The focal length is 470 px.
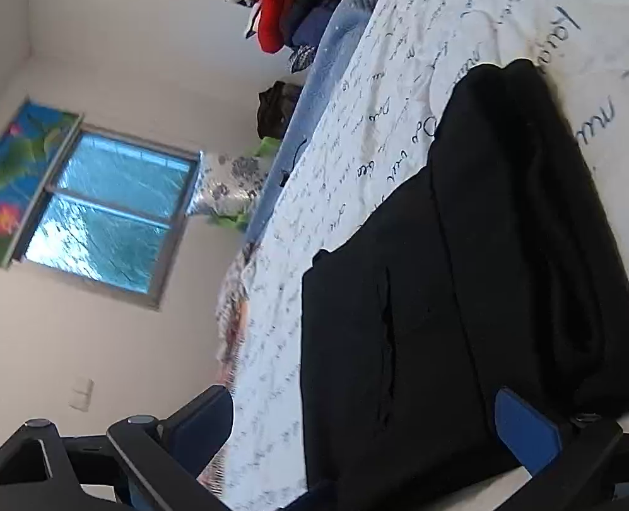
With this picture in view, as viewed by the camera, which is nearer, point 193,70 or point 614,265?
point 614,265

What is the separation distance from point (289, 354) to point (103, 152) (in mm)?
2901

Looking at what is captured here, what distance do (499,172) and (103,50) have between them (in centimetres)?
357.2

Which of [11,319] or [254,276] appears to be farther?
[11,319]

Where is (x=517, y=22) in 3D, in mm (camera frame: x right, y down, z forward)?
(108, -131, 222)

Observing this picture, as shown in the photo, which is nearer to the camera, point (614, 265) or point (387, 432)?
point (614, 265)

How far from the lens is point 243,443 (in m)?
0.72

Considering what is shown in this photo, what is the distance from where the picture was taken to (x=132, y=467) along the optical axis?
0.07m

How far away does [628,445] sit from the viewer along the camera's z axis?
0.07 m

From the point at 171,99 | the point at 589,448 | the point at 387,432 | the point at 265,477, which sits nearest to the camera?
the point at 589,448

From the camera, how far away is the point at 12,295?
2.34 meters

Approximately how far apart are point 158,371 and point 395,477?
97.58 inches

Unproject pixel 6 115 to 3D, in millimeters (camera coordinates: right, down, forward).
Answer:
(-2260, -1036, 2812)

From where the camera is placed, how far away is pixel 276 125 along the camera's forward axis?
9.821 ft

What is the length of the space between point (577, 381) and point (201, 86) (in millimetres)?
3424

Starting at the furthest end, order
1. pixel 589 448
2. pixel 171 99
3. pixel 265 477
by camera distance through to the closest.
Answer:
pixel 171 99, pixel 265 477, pixel 589 448

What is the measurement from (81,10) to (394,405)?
3.53m

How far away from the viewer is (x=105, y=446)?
82 millimetres

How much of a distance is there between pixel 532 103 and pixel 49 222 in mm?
3020

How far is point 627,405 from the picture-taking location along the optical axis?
0.10 metres

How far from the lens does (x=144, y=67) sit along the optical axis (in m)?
3.08

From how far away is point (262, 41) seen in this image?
7.226 feet

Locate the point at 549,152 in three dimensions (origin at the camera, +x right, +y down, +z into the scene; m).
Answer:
(0.087, -0.040, 0.160)
